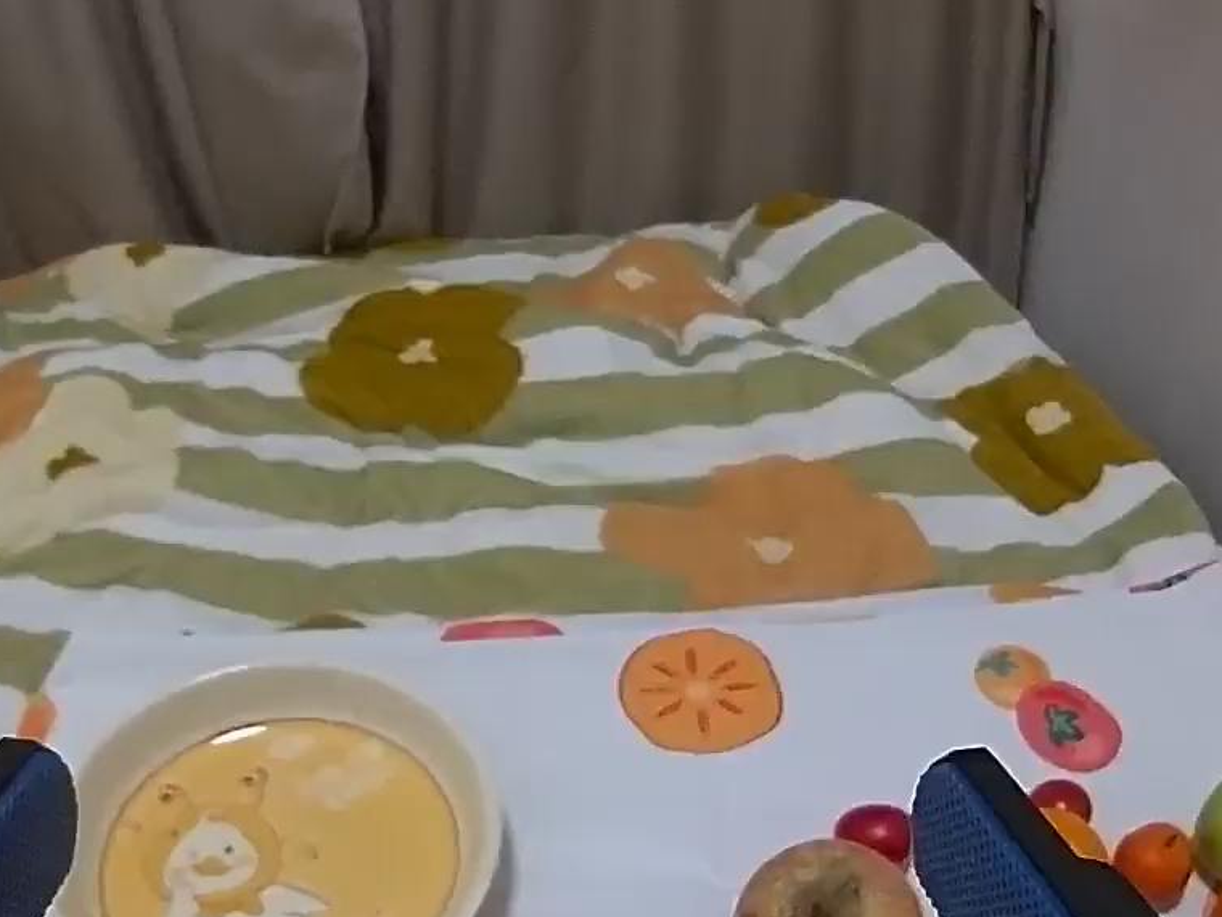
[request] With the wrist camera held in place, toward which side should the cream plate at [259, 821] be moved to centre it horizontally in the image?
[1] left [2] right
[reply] 2
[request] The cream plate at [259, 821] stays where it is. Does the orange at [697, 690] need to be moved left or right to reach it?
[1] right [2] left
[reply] 2
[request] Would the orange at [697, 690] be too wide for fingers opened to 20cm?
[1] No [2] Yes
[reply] 1
